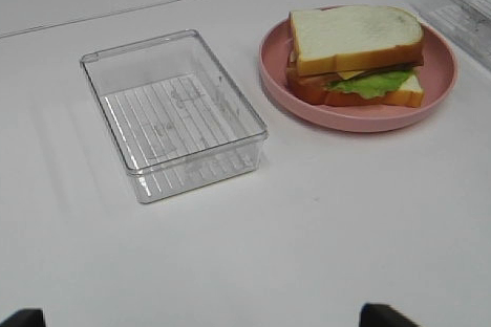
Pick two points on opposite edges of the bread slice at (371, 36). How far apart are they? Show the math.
Actual size ≈ 13.1 cm
Endpoints: (294, 43), (421, 32)
Size in pixels = √((421 - 294)² + (43 - 32)²) = 127 px
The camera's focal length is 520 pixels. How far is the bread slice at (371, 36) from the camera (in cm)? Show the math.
Distance = focal length × actual size / size in pixels = 520 × 13.1 / 127 = 53.6 cm
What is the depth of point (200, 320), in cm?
39.6
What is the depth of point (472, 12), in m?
0.598
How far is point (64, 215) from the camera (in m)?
0.468
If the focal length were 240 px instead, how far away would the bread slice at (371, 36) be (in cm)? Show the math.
Distance = focal length × actual size / size in pixels = 240 × 13.1 / 127 = 24.8 cm
